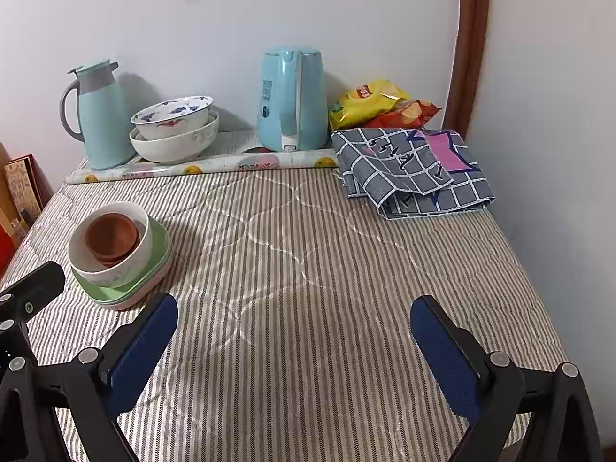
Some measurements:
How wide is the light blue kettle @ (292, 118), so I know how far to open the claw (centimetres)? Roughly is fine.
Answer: about 12 centimetres
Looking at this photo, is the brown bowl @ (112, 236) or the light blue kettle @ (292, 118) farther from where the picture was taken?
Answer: the light blue kettle
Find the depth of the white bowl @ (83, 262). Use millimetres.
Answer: about 288 millimetres
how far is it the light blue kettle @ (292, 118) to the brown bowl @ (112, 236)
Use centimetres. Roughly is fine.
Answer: about 33 centimetres
